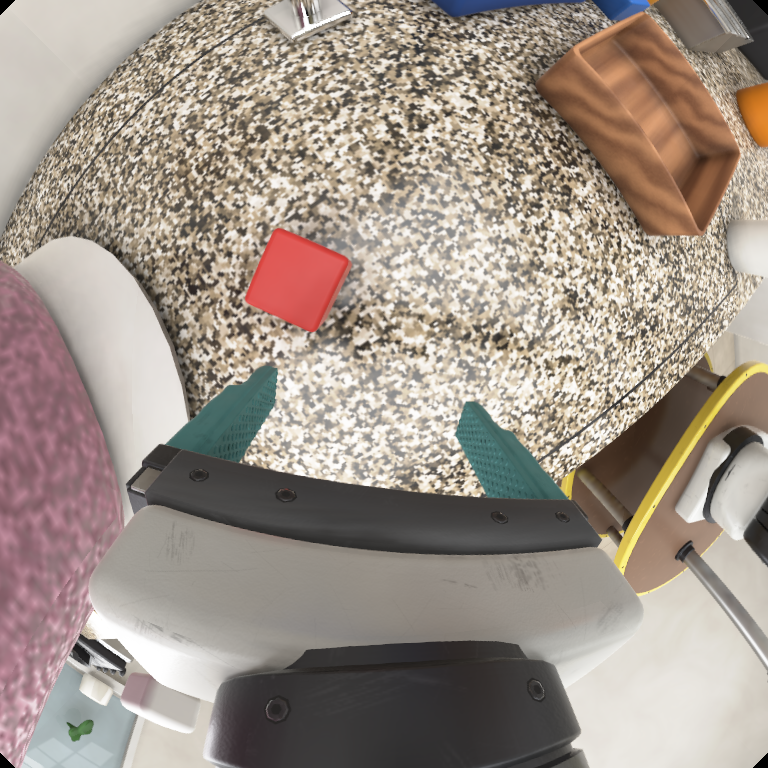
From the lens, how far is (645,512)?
352 mm

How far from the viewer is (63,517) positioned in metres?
0.094

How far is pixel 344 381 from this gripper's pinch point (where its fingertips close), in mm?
68

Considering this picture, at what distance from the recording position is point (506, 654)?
0.033 metres

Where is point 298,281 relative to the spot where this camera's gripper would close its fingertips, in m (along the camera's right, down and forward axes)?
(-0.041, -0.070, -0.011)

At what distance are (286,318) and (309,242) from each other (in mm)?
47

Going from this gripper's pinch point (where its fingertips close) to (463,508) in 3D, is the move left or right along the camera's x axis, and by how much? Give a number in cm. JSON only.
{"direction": "right", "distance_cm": 2.7}

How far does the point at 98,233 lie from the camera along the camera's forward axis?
0.187 m

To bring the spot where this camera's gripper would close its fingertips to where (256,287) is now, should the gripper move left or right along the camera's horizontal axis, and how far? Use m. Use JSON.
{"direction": "left", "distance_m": 0.067}

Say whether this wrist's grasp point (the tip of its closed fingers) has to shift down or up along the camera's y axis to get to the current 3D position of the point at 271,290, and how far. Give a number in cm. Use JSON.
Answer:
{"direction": "up", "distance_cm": 6.6}

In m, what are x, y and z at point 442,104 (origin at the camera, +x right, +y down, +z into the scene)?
(0.045, -0.215, 0.178)

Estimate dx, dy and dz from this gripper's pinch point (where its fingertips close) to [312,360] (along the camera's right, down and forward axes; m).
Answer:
(-0.047, -0.029, 0.056)

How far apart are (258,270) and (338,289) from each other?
0.054 m

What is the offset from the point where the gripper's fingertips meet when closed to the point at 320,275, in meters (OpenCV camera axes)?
(-0.028, -0.073, -0.012)

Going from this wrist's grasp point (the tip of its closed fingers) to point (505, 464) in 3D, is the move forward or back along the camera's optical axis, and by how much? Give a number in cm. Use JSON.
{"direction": "back", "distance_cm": 5.9}

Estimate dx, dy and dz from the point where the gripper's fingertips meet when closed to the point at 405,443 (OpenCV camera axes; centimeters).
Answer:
(2.6, 3.9, 8.4)

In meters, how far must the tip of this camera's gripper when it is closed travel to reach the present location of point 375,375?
0.065

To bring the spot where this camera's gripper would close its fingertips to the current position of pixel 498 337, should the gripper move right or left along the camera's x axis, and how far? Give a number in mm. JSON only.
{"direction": "right", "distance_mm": 99}

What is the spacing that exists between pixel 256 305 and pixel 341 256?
5.8cm

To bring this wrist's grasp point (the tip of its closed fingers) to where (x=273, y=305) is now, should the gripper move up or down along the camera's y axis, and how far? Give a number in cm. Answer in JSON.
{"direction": "up", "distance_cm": 5.7}
